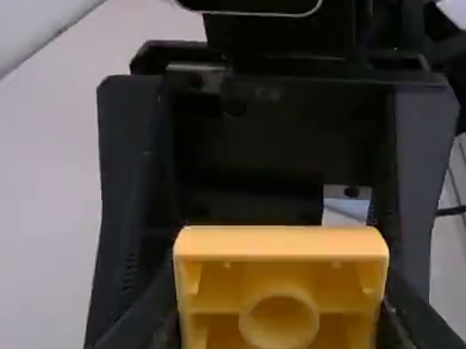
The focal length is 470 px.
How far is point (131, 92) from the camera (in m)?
0.133
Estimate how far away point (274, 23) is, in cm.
15.1
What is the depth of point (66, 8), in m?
0.769
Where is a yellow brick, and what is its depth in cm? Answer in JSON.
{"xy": [281, 243], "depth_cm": 6.8}
